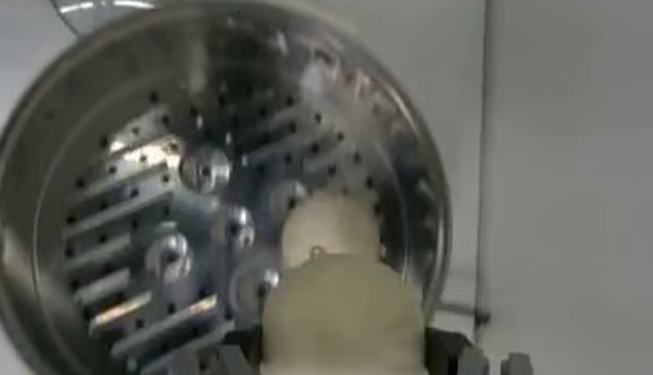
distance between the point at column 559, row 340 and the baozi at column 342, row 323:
0.430 metres
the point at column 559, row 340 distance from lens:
0.551 metres
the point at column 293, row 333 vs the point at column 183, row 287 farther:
The point at column 183, row 287
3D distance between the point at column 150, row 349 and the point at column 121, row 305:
0.038 metres
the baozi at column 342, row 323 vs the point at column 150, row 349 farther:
The point at column 150, row 349
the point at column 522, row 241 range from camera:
0.586 metres
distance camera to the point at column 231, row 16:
0.374 metres
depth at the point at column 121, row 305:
0.355 metres
